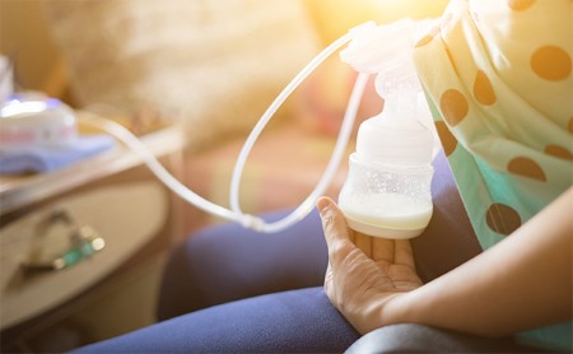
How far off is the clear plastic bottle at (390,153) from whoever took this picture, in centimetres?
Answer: 75.9 cm
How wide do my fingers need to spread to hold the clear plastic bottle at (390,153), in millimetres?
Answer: 65 mm
